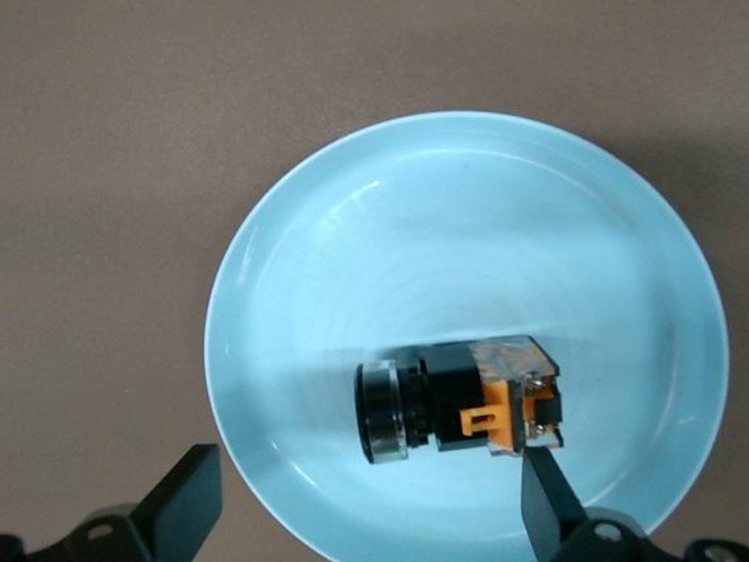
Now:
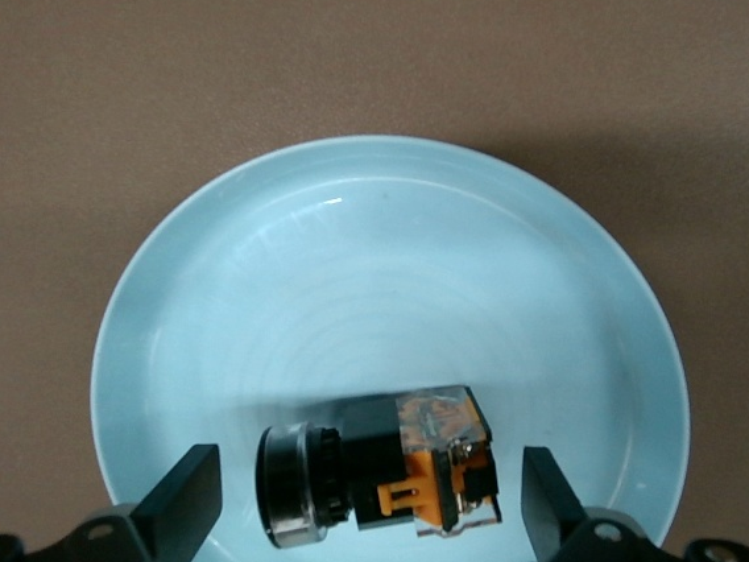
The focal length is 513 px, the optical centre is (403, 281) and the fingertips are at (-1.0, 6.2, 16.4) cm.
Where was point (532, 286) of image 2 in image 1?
[594, 252]
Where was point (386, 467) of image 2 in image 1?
[468, 395]
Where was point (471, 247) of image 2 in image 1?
[541, 214]
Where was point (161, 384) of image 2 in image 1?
[260, 327]
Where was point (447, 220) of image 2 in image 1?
[521, 190]
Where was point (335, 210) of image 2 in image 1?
[422, 178]
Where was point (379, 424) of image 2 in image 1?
[458, 361]
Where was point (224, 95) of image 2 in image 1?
[328, 74]
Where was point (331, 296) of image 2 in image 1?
[415, 253]
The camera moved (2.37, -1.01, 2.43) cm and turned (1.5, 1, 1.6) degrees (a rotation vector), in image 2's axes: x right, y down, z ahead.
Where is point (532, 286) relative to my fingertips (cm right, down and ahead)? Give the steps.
In image 1: (594, 252)
Lens distortion: small
With the camera's turn undone = (594, 252) rotated by (-1.5, -1, -1.6) degrees = (583, 260)
Shift in x = 583 - 532 = 51 px
Pixels from centre = 583 - 403 = 180 px
Depth = (focal length * move right - pixels from centre * move ahead) / shift = (513 * 2.37 - 180 * 2.43) / 51 = (1215.81 - 437.4) / 51 = 778.41 / 51 = 15.3 cm
Right of the camera = (x - centre x) * depth / focal length = (532 - 403) * 15.3 / 513 = 3.8 cm
Down from the camera = (y - centre y) * depth / focal length = (286 - 281) * 15.3 / 513 = 0.1 cm
Offset = (right, down, depth) - fingertips = (3.8, 0.1, 15.3) - (-1.0, 6.2, 16.4) = (4.8, -6.1, -1.1) cm
Between the fingers? no
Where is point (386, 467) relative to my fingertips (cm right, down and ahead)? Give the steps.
In image 1: (468, 395)
Lens distortion: small
With the camera's turn undone = (468, 395) rotated by (-1.5, -1, -1.6) degrees = (463, 407)
Shift in x = 463 - 386 = 77 px
Pixels from centre = 463 - 403 = 60 px
Depth = (focal length * move right - pixels from centre * move ahead) / shift = (513 * 2.37 - 60 * 2.43) / 77 = (1215.81 - 145.8) / 77 = 1070.01 / 77 = 13.9 cm
Right of the camera = (x - centre x) * depth / focal length = (386 - 403) * 13.9 / 513 = -0.5 cm
Down from the camera = (y - centre y) * depth / focal length = (467 - 281) * 13.9 / 513 = 5.0 cm
Offset = (right, down, depth) - fingertips = (-0.5, 5.0, 13.9) - (-1.0, 6.2, 16.4) = (0.5, -1.2, -2.5) cm
Between the fingers? maybe
